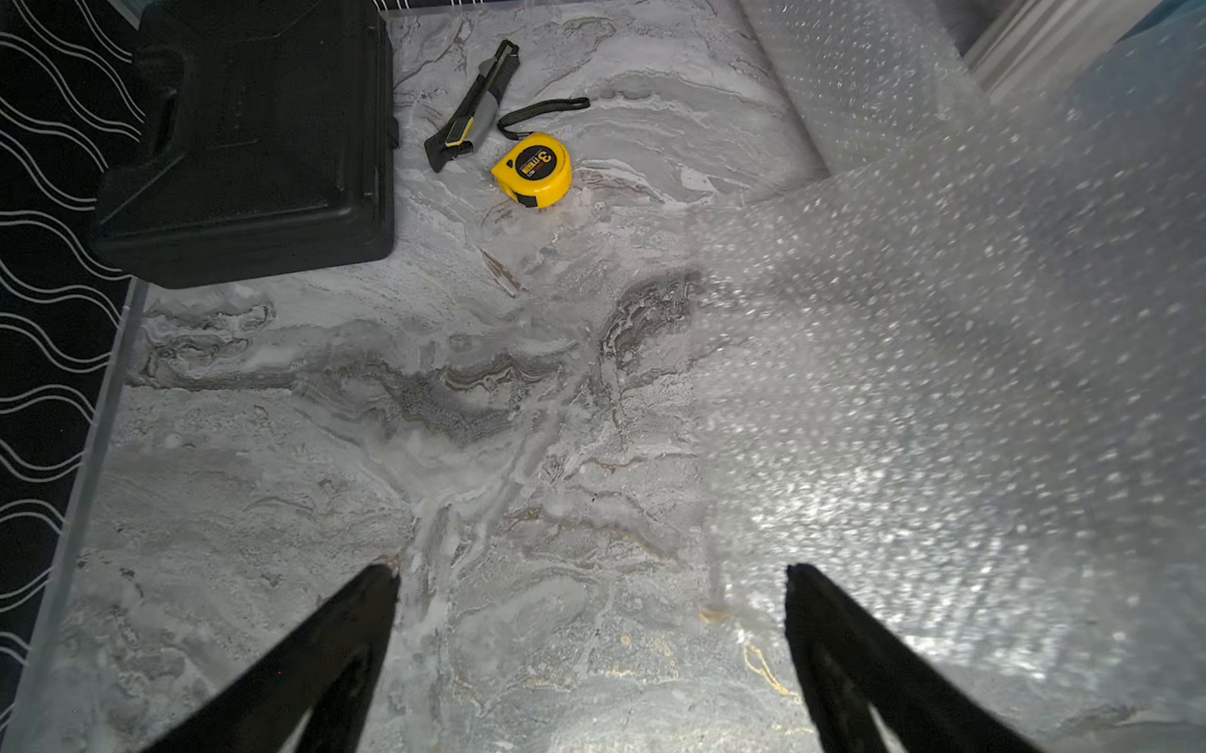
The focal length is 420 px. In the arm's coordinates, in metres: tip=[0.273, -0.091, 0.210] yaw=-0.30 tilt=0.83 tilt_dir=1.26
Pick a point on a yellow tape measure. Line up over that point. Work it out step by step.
Yellow tape measure: at (534, 174)
Spot straight below the gripper: (591, 552)
Gap right in the image ≈ -0.047 m
Gap up in the image ≈ 0.271 m
Image right, in the arm's axes = (cos(yaw), sin(yaw)) = (cos(-0.30), sin(-0.30)) = (0.955, -0.296)
Image up, in the arm's axes = (-sin(yaw), cos(yaw)) = (0.296, 0.955)
Move = gap right × image right + gap up × image up = -0.047 × (0.955, -0.296) + 0.271 × (0.296, 0.955) = (0.035, 0.273) m
New position = tip + move = (0.273, -0.091) + (0.035, 0.273) = (0.308, 0.182) m
Distance to move = √(0.035² + 0.273²) = 0.275 m
Lined up before the move (within 0.02 m)? 0.275 ≥ 0.02, so no
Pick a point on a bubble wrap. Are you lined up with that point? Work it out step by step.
Bubble wrap: at (1040, 558)
Spot straight below the gripper: (591, 552)
Gap right in the image ≈ 0.297 m
Gap up in the image ≈ -0.006 m
Image right, in the arm's axes = (cos(yaw), sin(yaw)) = (cos(-0.30), sin(-0.30)) = (0.955, -0.296)
Image up, in the arm's axes = (-sin(yaw), cos(yaw)) = (0.296, 0.955)
Move = gap right × image right + gap up × image up = 0.297 × (0.955, -0.296) + (-0.006) × (0.296, 0.955) = (0.282, -0.094) m
New position = tip + move = (0.273, -0.091) + (0.282, -0.094) = (0.555, -0.185) m
Distance to move = √(0.282² + (-0.094)²) = 0.297 m
Lined up (within 0.02 m)? 0.297 ≥ 0.02, so no
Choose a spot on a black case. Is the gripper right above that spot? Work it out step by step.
Black case: at (253, 189)
Spot straight below the gripper: (591, 552)
Gap right in the image ≈ -0.246 m
Gap up in the image ≈ 0.231 m
Image right, in the arm's axes = (cos(yaw), sin(yaw)) = (cos(-0.30), sin(-0.30)) = (0.955, -0.296)
Image up, in the arm's axes = (-sin(yaw), cos(yaw)) = (0.296, 0.955)
Move = gap right × image right + gap up × image up = -0.246 × (0.955, -0.296) + 0.231 × (0.296, 0.955) = (-0.167, 0.293) m
New position = tip + move = (0.273, -0.091) + (-0.167, 0.293) = (0.106, 0.202) m
Distance to move = √((-0.167)² + 0.293²) = 0.337 m
Lined up (within 0.02 m)? 0.337 ≥ 0.02, so no
